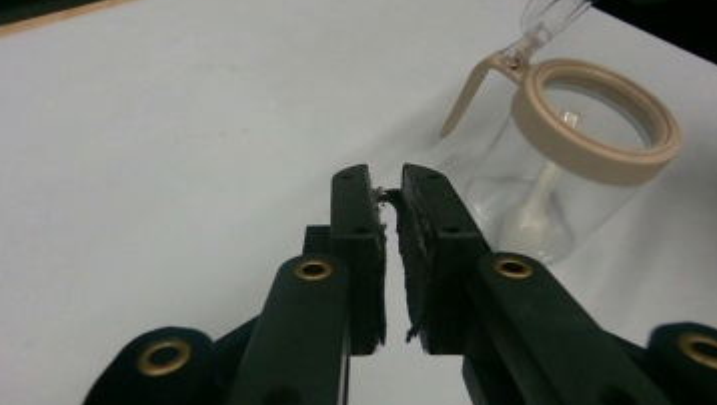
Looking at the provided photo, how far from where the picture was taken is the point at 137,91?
298 millimetres

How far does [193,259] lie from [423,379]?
13.1 cm

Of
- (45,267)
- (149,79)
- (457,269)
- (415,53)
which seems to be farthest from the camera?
(415,53)

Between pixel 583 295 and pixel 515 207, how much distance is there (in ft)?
0.22

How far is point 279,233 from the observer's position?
24.5 cm

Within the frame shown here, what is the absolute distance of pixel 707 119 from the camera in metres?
0.41

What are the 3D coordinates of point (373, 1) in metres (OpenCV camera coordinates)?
(0.015, -0.204, 0.444)

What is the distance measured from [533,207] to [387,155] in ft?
0.34

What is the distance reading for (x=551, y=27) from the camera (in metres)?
0.21

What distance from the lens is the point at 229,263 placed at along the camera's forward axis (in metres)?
0.23

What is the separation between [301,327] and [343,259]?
2.2cm

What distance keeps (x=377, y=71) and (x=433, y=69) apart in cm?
5.3

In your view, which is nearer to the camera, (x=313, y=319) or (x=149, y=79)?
(x=313, y=319)

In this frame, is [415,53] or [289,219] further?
[415,53]

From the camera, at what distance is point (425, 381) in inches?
8.19

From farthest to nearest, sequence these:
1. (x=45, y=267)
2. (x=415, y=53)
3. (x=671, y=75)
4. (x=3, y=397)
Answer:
(x=671, y=75) > (x=415, y=53) > (x=45, y=267) > (x=3, y=397)

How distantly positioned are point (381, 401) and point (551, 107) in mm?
160

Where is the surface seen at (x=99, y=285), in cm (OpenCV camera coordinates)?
(-12.6, 4.0, 20.8)

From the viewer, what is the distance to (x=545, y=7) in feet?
0.66

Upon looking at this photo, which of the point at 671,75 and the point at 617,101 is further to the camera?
the point at 671,75

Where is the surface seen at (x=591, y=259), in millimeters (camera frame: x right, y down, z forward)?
(148, 36, 276)

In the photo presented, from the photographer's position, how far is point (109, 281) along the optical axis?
21.0 cm

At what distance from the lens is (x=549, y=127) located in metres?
0.20
